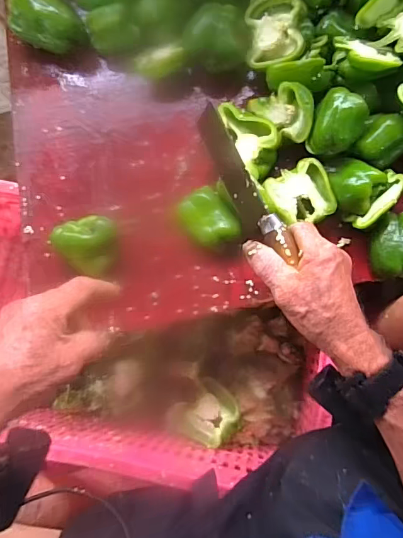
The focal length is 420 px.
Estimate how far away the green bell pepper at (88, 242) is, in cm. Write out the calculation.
Edge pixels: (50, 243), (119, 243)
Real size: about 8.5 cm
Apparent size = 119 - 50 = 69 px
Distance = focal length * real size / apparent size = 420 * 8.5 / 69 = 51.7 cm
